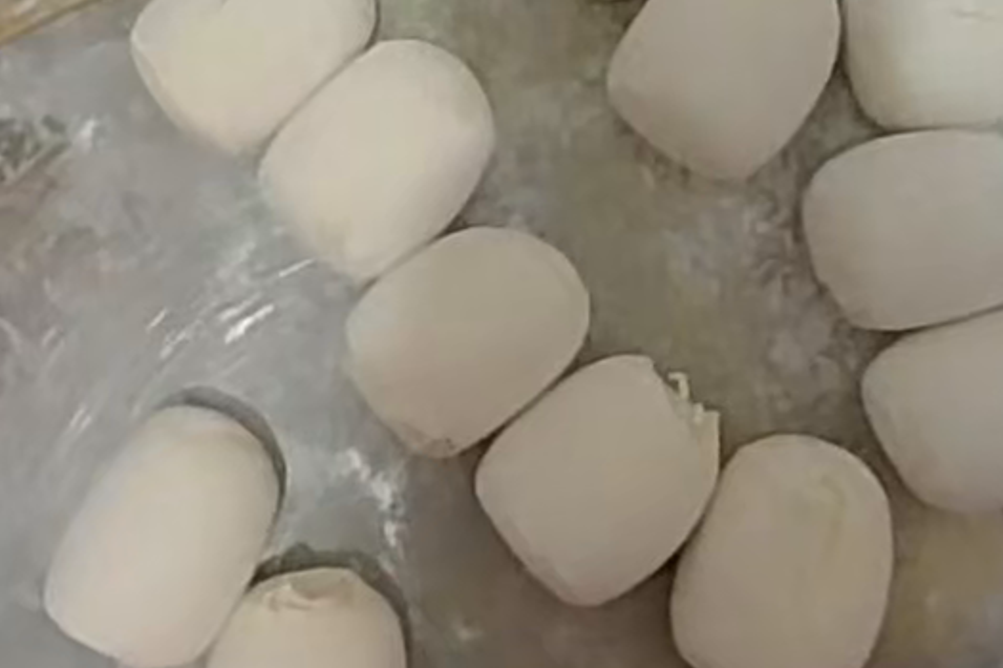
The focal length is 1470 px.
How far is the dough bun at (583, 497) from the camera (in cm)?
39.0
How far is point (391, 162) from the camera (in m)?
0.383
